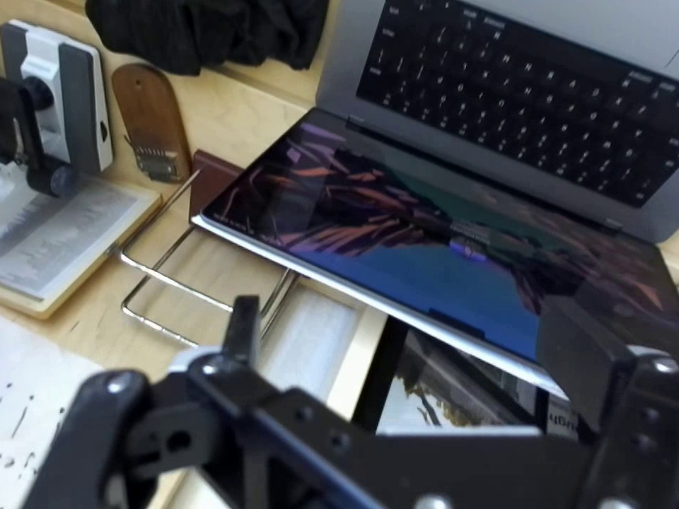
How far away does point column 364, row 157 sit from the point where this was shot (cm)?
46.9
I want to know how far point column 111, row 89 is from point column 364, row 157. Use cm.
31.7
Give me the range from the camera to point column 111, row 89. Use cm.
57.4
